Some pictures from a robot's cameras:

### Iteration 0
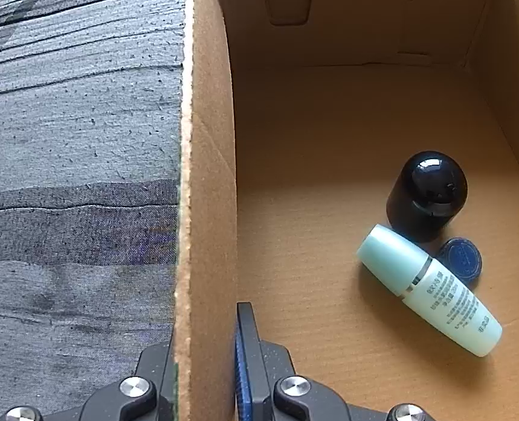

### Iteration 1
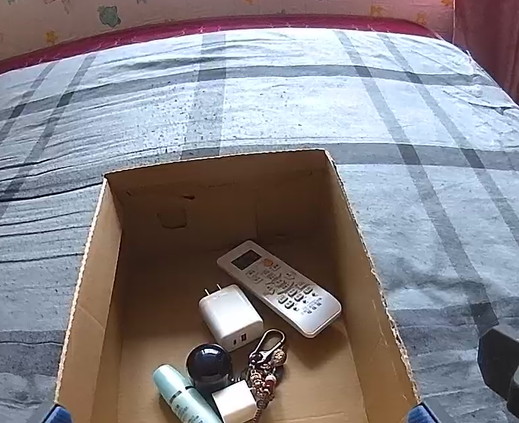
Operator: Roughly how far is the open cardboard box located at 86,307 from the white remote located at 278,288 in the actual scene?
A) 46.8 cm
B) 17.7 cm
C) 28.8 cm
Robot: B
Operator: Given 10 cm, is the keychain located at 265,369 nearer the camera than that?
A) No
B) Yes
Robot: A
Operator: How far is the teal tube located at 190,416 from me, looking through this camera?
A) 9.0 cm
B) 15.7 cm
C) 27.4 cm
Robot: C
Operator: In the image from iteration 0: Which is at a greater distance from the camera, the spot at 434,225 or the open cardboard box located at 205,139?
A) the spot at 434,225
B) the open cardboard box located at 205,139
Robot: A
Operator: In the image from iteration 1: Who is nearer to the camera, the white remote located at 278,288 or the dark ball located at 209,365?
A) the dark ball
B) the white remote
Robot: A
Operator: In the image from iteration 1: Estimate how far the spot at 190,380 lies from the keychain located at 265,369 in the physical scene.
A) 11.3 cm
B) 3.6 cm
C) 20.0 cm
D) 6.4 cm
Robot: D
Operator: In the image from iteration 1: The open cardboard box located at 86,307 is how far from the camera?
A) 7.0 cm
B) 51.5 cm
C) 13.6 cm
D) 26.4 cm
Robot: D
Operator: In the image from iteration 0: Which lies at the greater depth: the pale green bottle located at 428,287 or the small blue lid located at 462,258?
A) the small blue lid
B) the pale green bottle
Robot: A
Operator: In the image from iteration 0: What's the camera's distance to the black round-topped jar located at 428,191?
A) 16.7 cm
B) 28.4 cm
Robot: A
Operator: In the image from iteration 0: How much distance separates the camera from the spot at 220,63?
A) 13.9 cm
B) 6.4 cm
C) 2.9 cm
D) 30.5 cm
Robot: A
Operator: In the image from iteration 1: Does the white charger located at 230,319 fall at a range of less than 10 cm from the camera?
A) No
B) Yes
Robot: A
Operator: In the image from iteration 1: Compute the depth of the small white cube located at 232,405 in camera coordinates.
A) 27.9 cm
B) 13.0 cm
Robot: A
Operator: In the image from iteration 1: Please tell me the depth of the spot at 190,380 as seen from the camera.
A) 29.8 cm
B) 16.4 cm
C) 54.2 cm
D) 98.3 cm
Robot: A
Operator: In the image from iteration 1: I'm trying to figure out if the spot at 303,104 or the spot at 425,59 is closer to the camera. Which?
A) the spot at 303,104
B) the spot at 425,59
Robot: A
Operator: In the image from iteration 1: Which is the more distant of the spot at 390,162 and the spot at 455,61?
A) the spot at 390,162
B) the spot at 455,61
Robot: B
